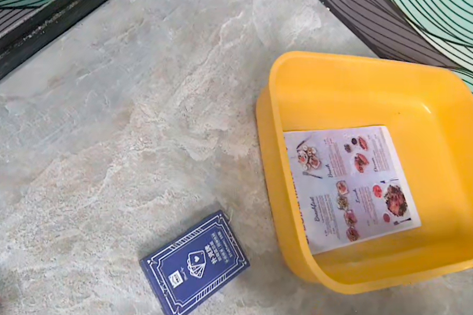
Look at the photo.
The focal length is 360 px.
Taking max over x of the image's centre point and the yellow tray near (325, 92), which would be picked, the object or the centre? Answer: the object
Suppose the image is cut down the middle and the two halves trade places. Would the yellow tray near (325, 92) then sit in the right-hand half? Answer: no
